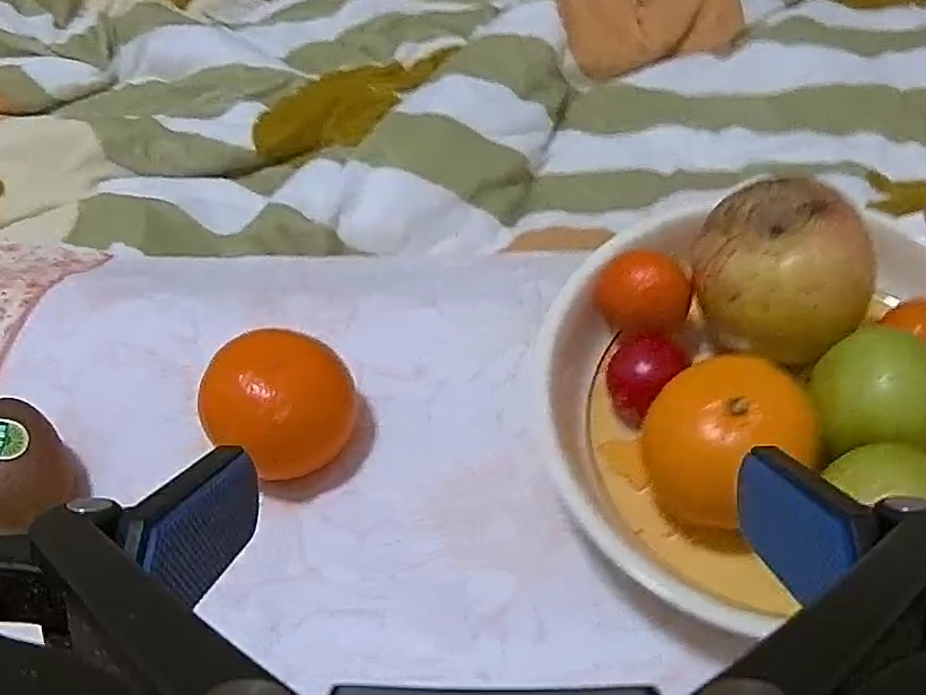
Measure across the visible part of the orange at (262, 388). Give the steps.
Real size ≈ 5.7 cm
Edge pixels: (216, 354), (342, 447)
Size in the image = √((342 − 216)² + (447 − 354)²) = 157 px
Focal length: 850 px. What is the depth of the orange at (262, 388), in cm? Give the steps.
Distance = focal length × real size ÷ size in the image = 850 × 5.7 ÷ 157 = 30.9 cm
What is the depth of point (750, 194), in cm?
31.1
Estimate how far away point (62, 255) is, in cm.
45.2
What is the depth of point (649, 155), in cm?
74.8
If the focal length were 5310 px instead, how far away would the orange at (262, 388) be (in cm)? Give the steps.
Distance = focal length × real size ÷ size in the image = 5310 × 5.7 ÷ 157 = 192.8 cm
